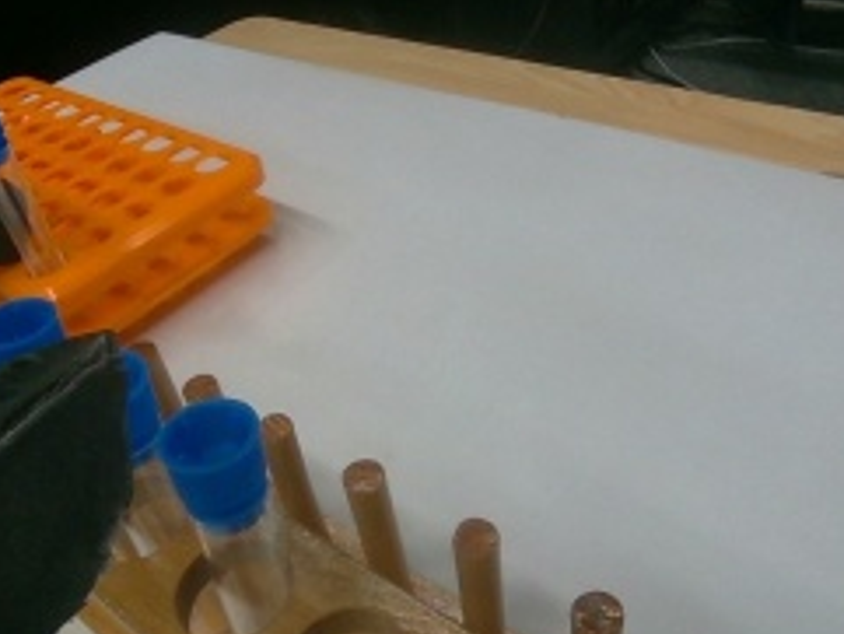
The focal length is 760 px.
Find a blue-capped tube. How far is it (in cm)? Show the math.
Position in the image: (211, 450)
Endpoints: (196, 529), (271, 500)
Size in the image = sqrt((271 - 196)**2 + (529 - 500)**2) = 80 px
Physical size ~ 1.3 cm
Distance from the camera = focal length * physical size / size in the image = 760 * 1.3 / 80 = 12.3 cm
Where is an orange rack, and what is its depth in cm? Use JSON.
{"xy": [155, 204], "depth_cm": 33.8}
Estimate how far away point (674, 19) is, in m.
2.00
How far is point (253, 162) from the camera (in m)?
0.35
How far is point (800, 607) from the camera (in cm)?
21.3
